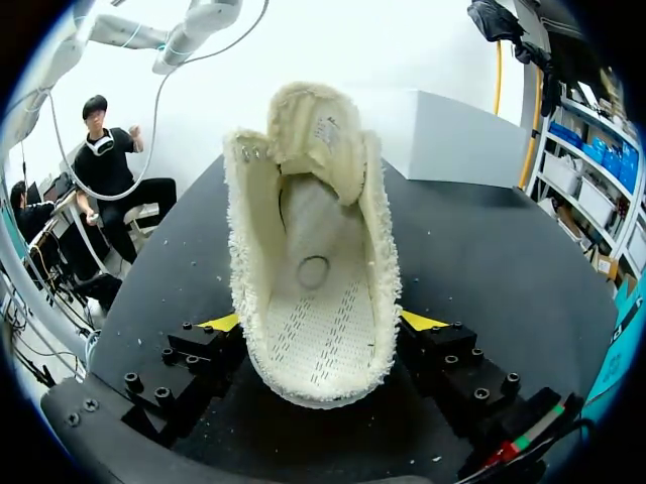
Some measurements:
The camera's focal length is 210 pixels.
depth of the shoe at 314,252
(in centimetres) No need to be exact. Number only. 16
From this vantage point, how far off is the spot at 395,76, in centimetres? No need to be exact. Number only. 100
Pick the nearer of the spot at 199,134 and the spot at 390,203. spot at 390,203
